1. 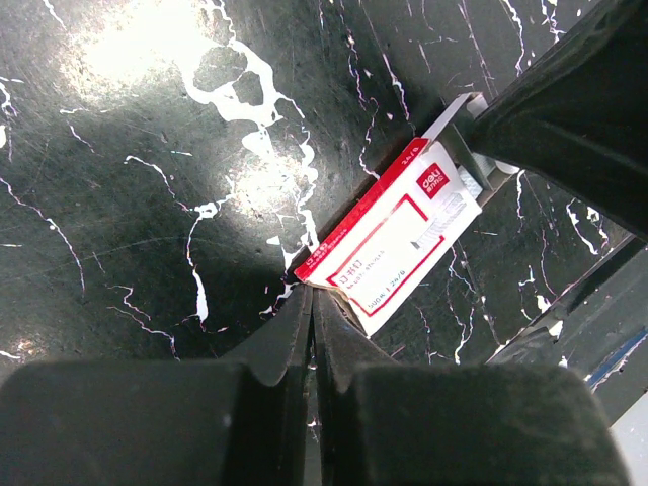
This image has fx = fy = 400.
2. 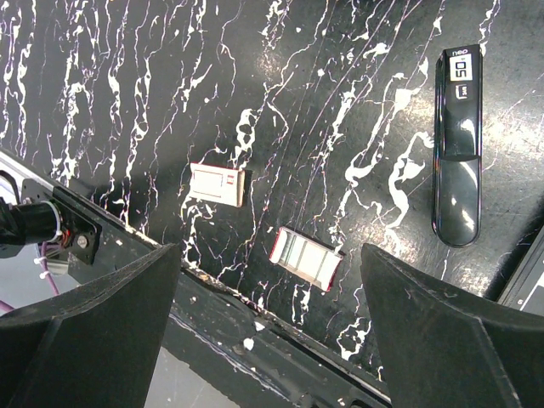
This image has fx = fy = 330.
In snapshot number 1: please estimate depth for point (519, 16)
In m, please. 0.154 m
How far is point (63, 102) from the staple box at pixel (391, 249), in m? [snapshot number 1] 0.111 m
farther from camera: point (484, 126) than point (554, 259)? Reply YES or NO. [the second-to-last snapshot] NO
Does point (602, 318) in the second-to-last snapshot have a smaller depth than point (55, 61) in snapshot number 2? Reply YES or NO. YES
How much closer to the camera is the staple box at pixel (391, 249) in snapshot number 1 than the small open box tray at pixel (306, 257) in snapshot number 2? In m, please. 0.197 m
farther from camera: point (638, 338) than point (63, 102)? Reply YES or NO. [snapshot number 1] YES
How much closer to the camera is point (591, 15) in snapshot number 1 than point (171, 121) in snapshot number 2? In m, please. 0.309 m
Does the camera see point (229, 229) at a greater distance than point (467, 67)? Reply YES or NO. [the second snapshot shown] YES
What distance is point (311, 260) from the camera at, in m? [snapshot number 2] 0.341 m
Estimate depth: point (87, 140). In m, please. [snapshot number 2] 0.483 m
